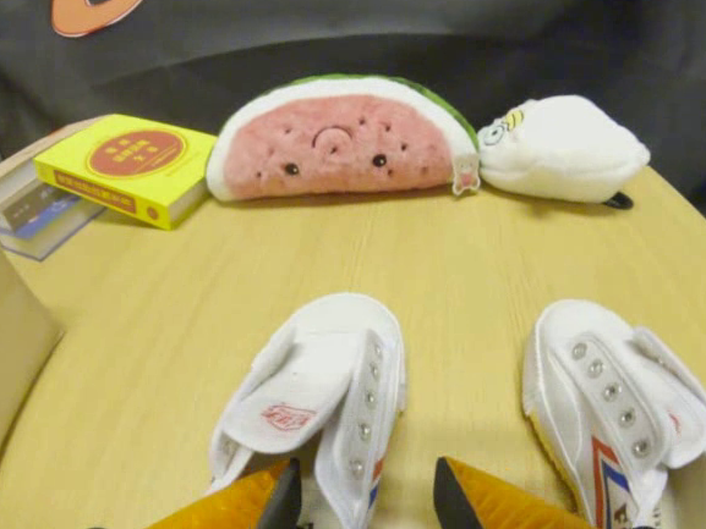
Along the camera's viewing axis, pixel <304, 37> is 53.7 centimeters out.
From where the picture was taken, the wooden table near <220, 271> is about 34.4 centimeters away.
Comparing pixel <89, 402> and pixel <185, 208>, the more distant object is pixel <185, 208>.
In camera coordinates, pixel <289, 144> has a depth of 38.1 centimeters.
The z-distance from the camera to pixel <636, 237> is 34.3 centimeters.
Straight-line distance, the wooden table near <220, 271> to pixel <89, 402>: 17.7 centimeters.
The distance between the lens and pixel <419, 273> is 32.2 centimeters.
From pixel <419, 273> to pixel <636, 237> it is 25.5 centimeters.
